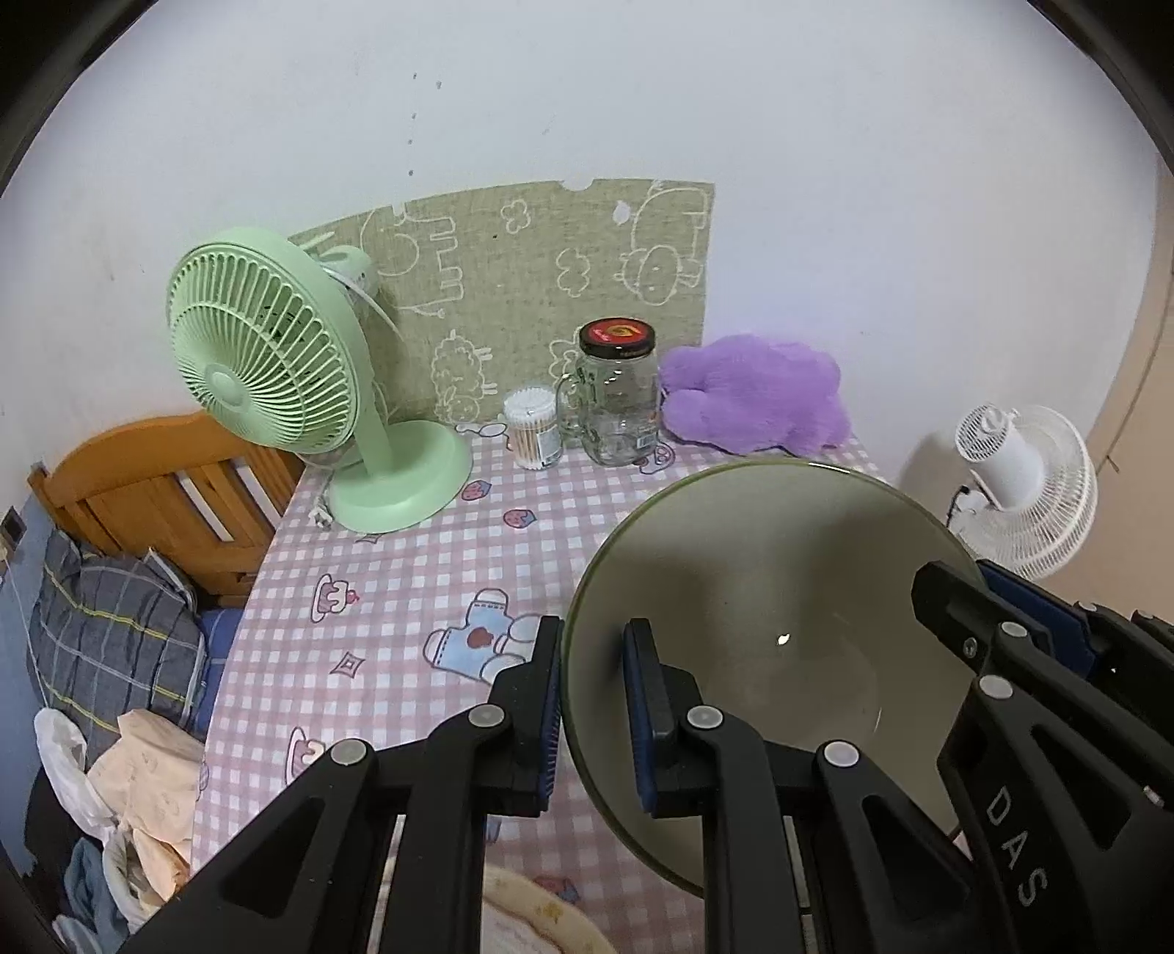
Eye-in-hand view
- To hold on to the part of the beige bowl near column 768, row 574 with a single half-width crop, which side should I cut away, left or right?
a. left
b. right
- a. left
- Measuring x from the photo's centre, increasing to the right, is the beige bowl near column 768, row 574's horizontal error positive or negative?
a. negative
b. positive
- b. positive
